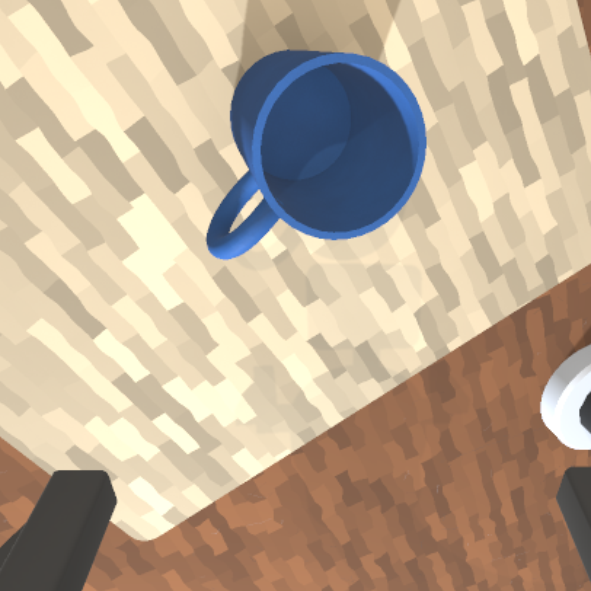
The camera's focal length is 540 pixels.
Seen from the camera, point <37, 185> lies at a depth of 28.0 centimetres.
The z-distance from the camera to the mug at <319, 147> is 29.3 centimetres.
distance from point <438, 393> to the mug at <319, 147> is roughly 19.5 centimetres
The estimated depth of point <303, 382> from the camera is 35.6 centimetres.
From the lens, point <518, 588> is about 49.9 centimetres away.
